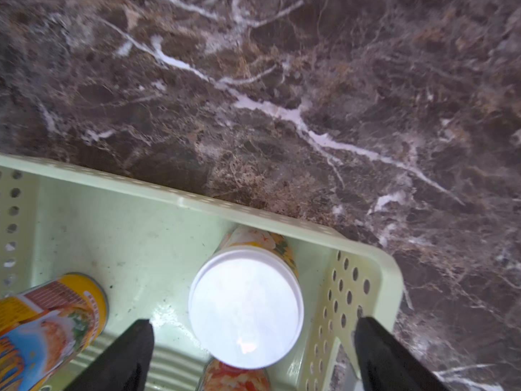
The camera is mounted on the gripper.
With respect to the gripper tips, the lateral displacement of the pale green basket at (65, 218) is 0.17 metres left.
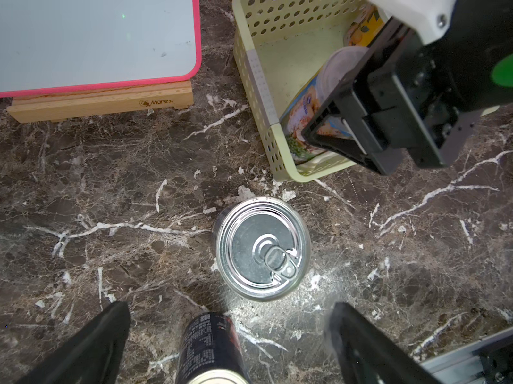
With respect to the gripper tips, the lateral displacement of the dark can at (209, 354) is 0.02 metres left.
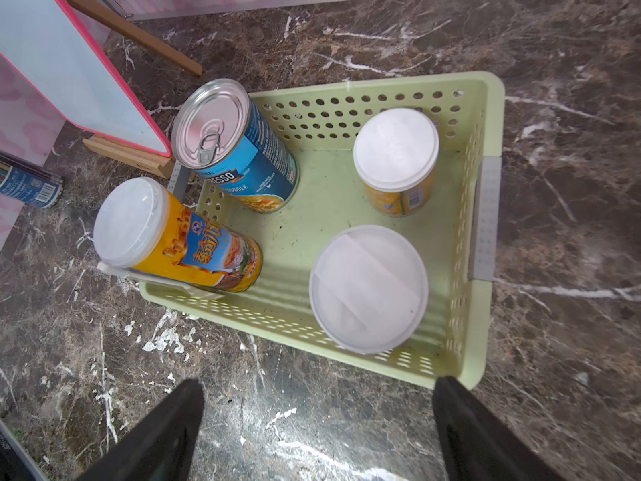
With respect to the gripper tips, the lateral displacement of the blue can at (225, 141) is 0.08 metres left.
